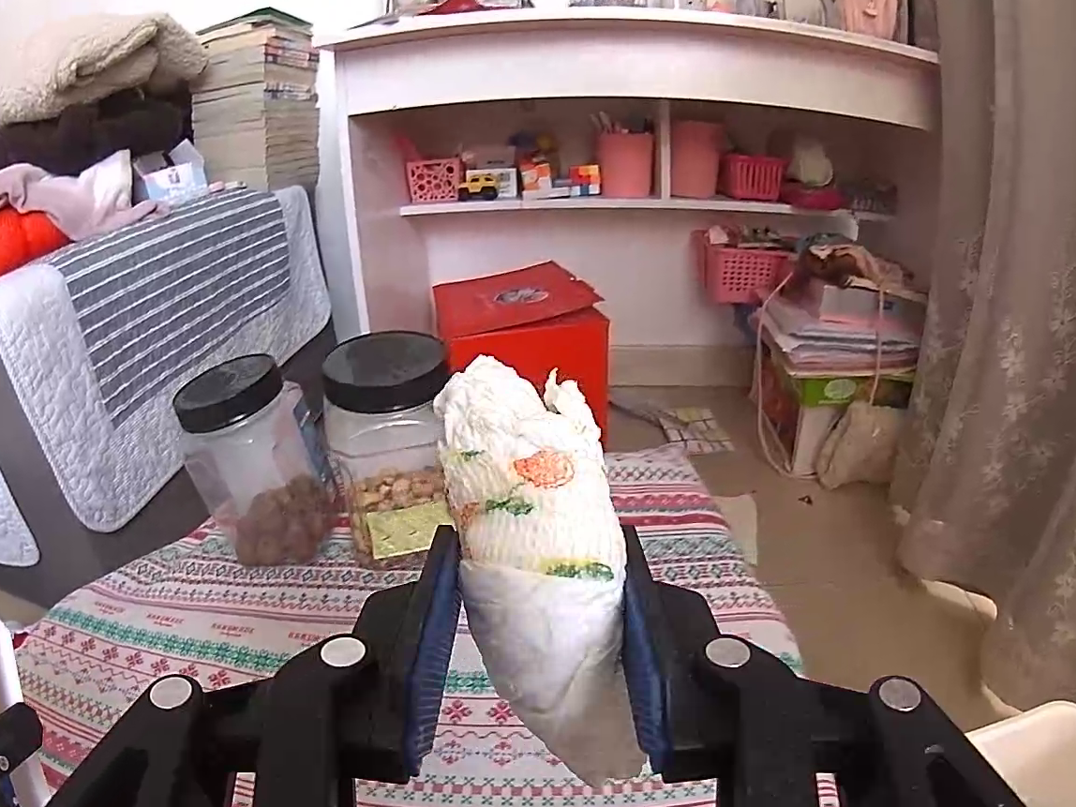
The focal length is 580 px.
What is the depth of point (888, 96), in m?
0.64
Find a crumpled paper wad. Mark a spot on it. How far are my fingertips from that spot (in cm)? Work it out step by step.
Where the fingertips would meet: at (545, 560), depth ≈ 12.9 cm
Crumpled paper wad: at (535, 541), depth ≈ 10.2 cm
Ahead = object depth − fingertip depth = 10.2 − 12.9 = -2.7 cm
Right of the fingertips ≈ -0.2 cm
Down from the fingertips ≈ -1.1 cm
Distance = √(ahead² + right² + down²) = √((-2.7)² + (-0.2)² + (-1.1)²) = 2.9 cm
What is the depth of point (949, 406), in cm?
60.3
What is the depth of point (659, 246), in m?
1.19
